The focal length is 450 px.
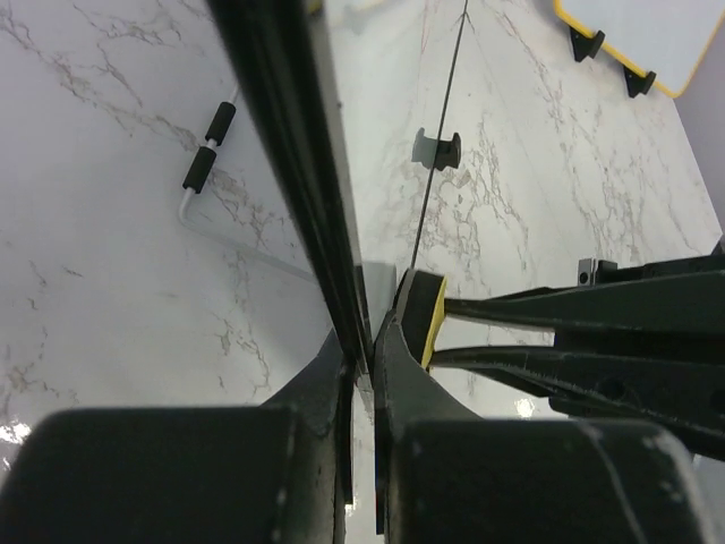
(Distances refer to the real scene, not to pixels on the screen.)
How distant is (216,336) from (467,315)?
141mm

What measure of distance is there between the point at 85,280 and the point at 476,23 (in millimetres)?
437

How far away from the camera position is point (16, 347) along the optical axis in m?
0.197

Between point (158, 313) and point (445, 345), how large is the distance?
211mm

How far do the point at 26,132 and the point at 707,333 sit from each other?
0.298m

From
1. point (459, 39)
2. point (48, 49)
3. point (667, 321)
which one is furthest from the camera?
point (459, 39)

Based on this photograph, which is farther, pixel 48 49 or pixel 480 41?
pixel 480 41

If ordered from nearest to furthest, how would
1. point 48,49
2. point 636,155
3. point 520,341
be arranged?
point 48,49, point 520,341, point 636,155

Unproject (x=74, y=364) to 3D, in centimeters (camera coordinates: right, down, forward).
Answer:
(-13.9, 4.3, 20.8)

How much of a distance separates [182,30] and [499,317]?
250mm

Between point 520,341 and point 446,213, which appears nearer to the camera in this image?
point 446,213

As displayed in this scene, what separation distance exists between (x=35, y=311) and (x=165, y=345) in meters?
0.059

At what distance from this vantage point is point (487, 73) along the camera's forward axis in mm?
452

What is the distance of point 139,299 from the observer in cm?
22.8

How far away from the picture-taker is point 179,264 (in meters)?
0.243

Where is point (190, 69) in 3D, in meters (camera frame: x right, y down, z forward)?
(-0.107, -0.123, 0.266)

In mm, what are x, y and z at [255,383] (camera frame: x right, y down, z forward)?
(-65, 63, 256)

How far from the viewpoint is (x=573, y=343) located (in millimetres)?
174

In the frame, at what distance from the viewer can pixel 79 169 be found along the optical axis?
0.223m

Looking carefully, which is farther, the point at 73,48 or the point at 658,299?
the point at 73,48

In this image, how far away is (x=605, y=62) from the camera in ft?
2.071

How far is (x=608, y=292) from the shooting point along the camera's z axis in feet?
0.538

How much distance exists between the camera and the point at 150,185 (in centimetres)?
24.1
